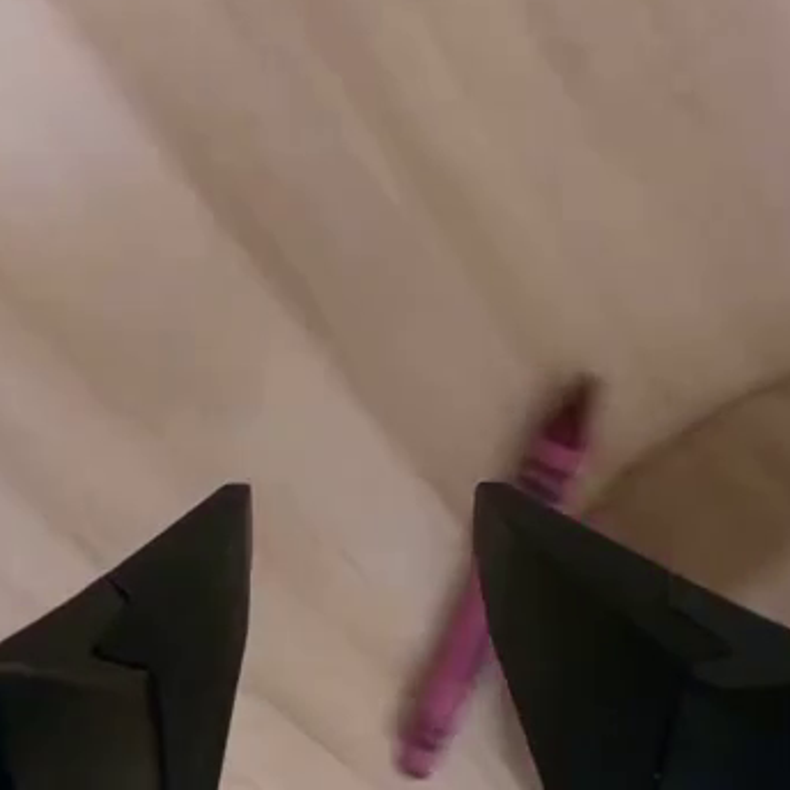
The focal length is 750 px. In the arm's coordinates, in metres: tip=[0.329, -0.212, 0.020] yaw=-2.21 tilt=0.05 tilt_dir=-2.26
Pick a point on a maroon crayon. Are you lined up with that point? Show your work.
Maroon crayon: at (455, 674)
Going straight down, the gripper lands at: (352, 443)
Error right in the picture ≈ 0.023 m
Error up in the picture ≈ -0.053 m
Picture right, in the arm's axes = (cos(yaw), sin(yaw)) = (cos(-2.21), sin(-2.21)) = (-0.597, -0.803)
Picture up, in the arm's axes = (-sin(yaw), cos(yaw)) = (0.803, -0.597)
Move = error right · picture right + error up · picture up = 0.023 · (-0.597, -0.803) + (-0.053) · (0.803, -0.597) = (-0.056, 0.013) m
Goal = tip + move = (0.329, -0.212) + (-0.056, 0.013) = (0.273, -0.199) m
Length of the move = √((-0.056)² + 0.013²) = 0.057 m
Lined up (within 0.02 m)? 0.057 ≥ 0.02, so no
